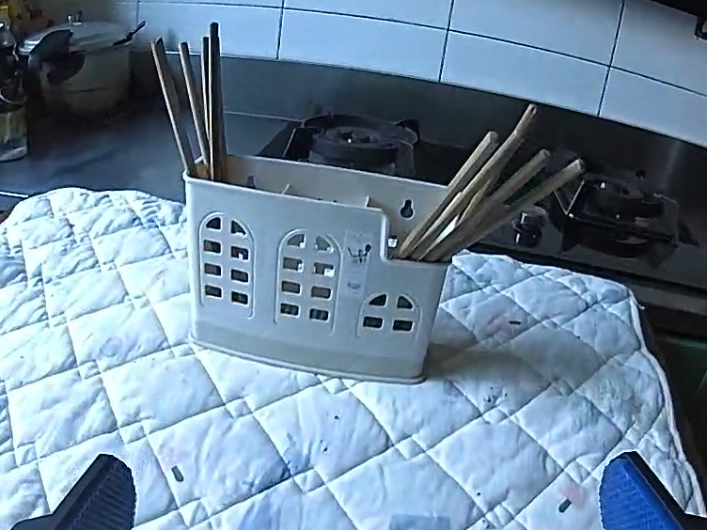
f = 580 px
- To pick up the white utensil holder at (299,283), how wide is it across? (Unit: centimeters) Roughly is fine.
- 18 centimetres.
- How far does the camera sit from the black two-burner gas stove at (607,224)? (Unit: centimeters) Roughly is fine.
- 83 centimetres.
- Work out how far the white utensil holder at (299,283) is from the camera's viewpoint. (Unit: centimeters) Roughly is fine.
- 41 centimetres.
